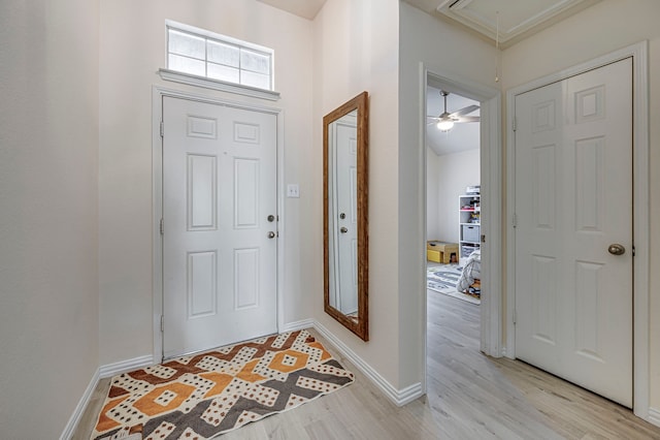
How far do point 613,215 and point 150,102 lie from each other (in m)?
3.16

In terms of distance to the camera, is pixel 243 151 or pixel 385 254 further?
pixel 243 151

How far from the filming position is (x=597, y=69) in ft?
5.51

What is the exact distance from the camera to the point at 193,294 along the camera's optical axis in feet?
7.21

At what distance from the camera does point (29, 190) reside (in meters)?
1.12

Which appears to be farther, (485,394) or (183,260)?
(183,260)

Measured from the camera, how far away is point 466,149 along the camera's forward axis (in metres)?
6.60

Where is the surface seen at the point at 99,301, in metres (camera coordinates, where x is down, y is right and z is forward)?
(0.56, -1.59, 1.89)

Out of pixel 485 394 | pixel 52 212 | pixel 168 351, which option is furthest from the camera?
pixel 168 351

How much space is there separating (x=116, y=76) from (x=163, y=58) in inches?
14.1

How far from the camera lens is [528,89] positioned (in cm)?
200

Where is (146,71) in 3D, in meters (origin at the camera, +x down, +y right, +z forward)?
(-1.10, -1.36, 2.04)

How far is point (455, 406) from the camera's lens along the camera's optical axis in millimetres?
1625

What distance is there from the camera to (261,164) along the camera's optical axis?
2.45 metres

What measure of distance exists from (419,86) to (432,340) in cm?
210

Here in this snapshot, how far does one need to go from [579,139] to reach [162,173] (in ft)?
9.49

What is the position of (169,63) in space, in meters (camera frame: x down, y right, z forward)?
(-1.23, -1.26, 2.16)

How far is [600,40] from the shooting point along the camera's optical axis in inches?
65.5

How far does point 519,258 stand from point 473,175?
5000 millimetres

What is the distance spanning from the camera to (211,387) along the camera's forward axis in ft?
5.86

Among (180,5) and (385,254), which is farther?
(180,5)

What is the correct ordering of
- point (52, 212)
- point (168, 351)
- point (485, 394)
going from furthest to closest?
point (168, 351), point (485, 394), point (52, 212)

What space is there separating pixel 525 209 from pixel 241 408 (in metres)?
2.34
